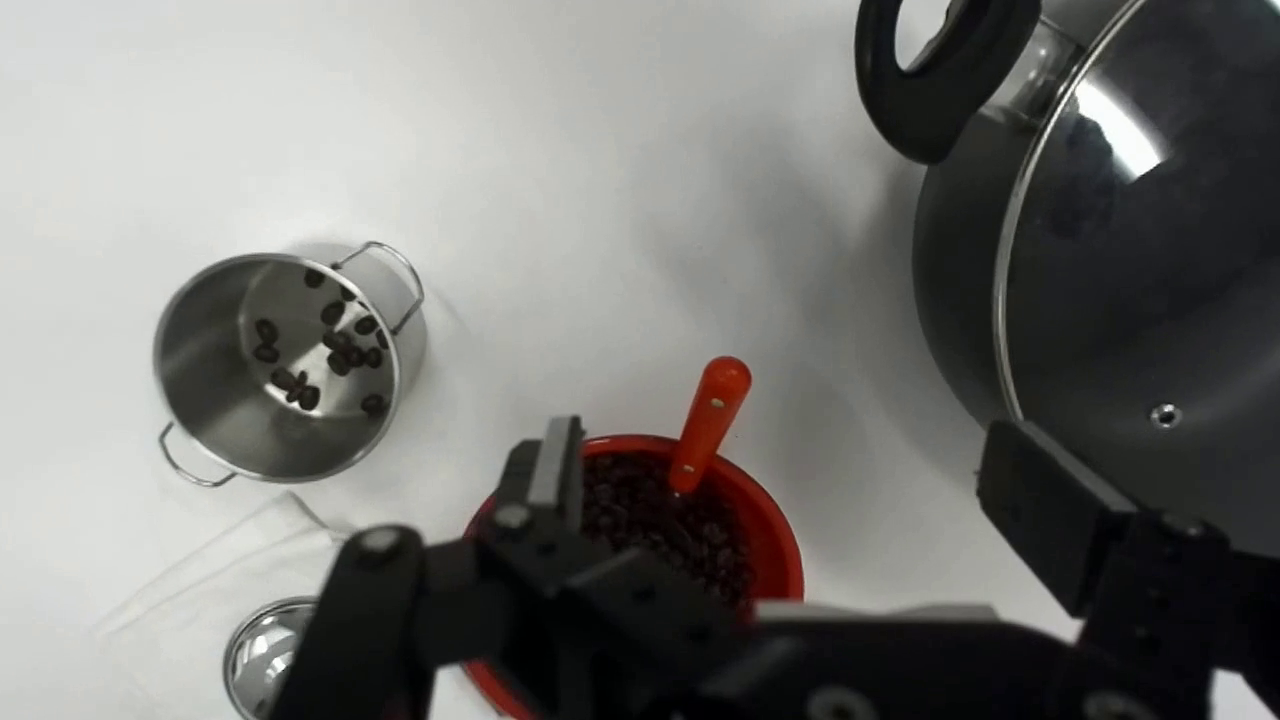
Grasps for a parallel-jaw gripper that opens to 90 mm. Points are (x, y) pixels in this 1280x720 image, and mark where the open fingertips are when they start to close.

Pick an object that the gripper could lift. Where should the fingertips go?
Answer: [[284, 328], [385, 466]]

